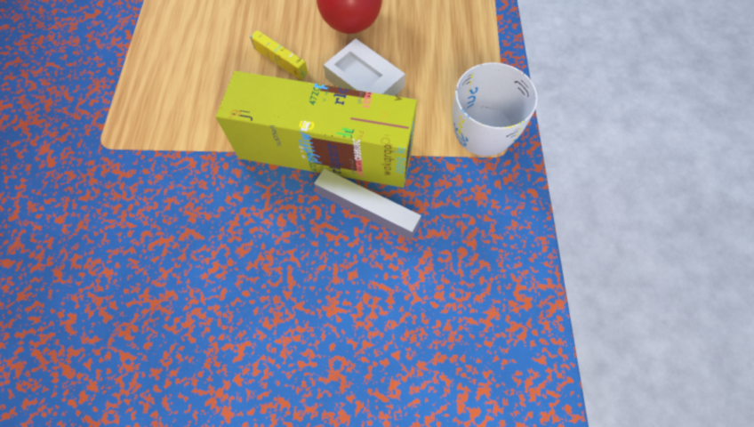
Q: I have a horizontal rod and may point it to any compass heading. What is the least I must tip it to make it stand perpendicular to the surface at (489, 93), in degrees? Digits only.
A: 10
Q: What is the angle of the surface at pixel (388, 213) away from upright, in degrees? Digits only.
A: 89
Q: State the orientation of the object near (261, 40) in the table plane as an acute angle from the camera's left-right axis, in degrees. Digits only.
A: 39
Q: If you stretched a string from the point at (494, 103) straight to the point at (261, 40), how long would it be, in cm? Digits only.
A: 27
